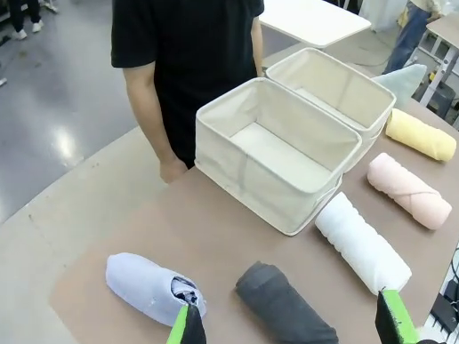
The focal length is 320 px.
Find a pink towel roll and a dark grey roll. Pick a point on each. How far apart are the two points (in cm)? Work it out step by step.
Pink towel roll: pixel (390, 178), depth ≈ 68.6 cm
Dark grey roll: pixel (306, 339), depth ≈ 46.6 cm
Offset in the image plane ≈ 35.6 cm
Depth offset = 68.6 - 46.6 = 22.0 cm
Total distance = sqrt(offset in the image plane^2 + depth offset^2) = sqrt(35.6^2 + 22.0^2) = 41.8 cm
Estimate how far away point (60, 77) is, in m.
2.179
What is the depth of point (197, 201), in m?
0.651
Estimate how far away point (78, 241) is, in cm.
146.9
